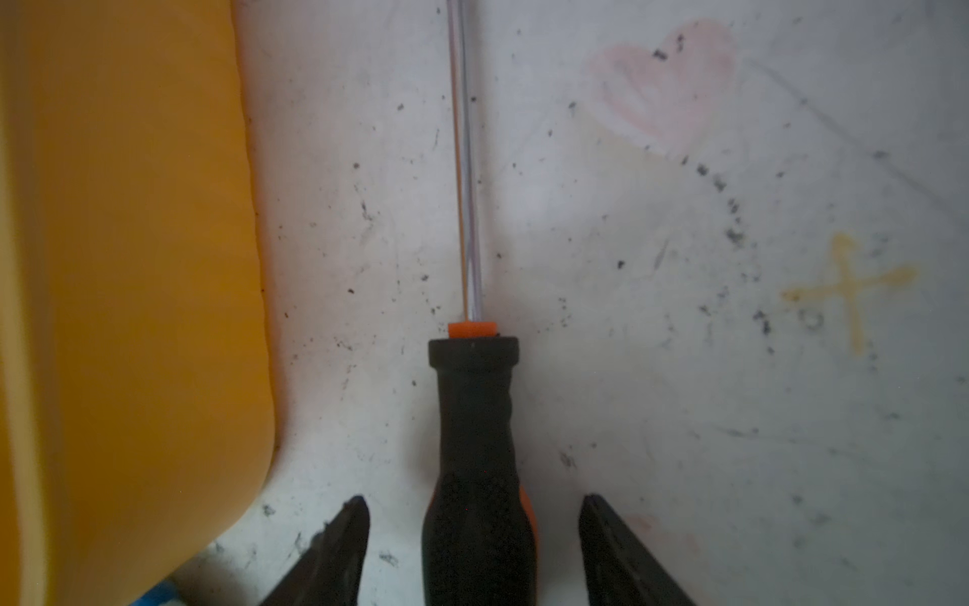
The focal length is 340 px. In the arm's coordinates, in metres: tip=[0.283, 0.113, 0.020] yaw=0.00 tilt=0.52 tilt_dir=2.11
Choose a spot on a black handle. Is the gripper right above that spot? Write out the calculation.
Black handle: pixel (479, 537)
Going straight down, the gripper lands at: (472, 510)
Error right in the image ≈ 0.006 m
Error up in the image ≈ 0.003 m
Image right, in the arm's axes = (cos(yaw), sin(yaw)) = (cos(0.00), sin(0.00)) = (1.000, 0.000)
Image up, in the arm's axes = (-sin(yaw), cos(yaw)) = (0.000, 1.000)
Move = error right · image right + error up · image up = 0.006 · (1.000, 0.000) + 0.003 · (0.000, 1.000) = (0.006, 0.003) m
Target = tip + move = (0.283, 0.113) + (0.006, 0.003) = (0.289, 0.116) m
Length of the move = √(0.006² + 0.003²) = 0.007 m
Lined up (within 0.02 m)? 0.007 < 0.02, so yes
